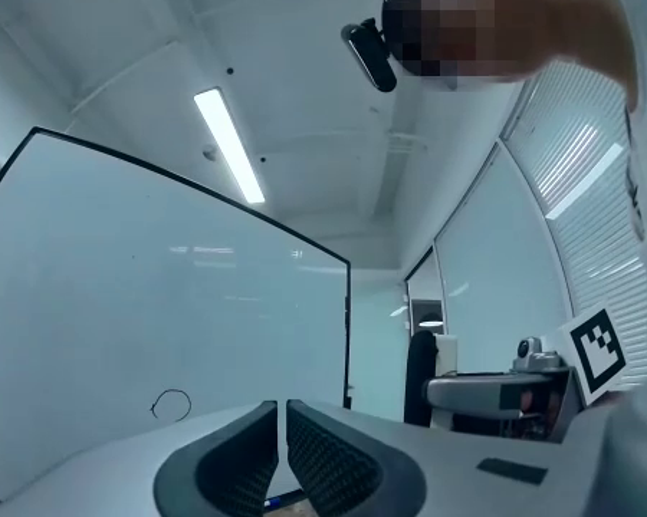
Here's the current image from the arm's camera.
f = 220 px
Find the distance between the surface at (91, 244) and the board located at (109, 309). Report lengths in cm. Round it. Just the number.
15
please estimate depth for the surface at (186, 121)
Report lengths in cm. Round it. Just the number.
181
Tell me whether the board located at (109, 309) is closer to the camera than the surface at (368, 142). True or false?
True.
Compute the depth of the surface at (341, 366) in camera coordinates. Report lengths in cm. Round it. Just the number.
76
